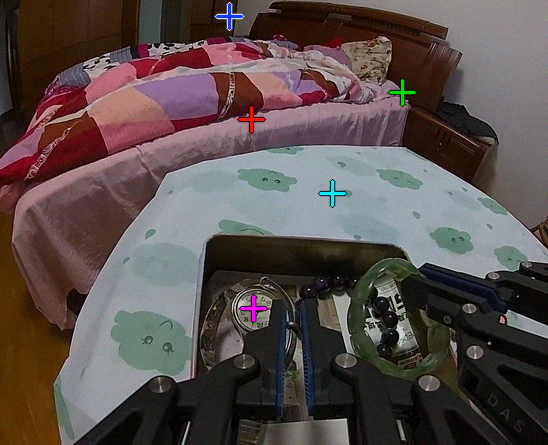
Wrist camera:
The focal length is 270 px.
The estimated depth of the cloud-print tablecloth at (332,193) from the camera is 12.1 inches.
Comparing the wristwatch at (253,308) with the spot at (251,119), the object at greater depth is the spot at (251,119).
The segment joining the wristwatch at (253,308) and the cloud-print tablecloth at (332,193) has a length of 7.0 inches.
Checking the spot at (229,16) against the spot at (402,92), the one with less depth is the spot at (402,92).
